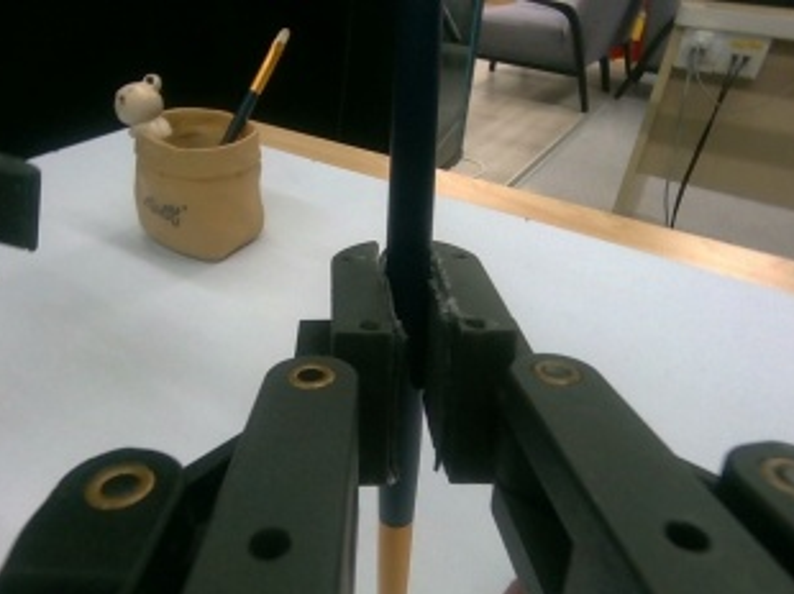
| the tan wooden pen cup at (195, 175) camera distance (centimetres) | 33 |
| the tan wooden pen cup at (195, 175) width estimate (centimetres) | 8 |
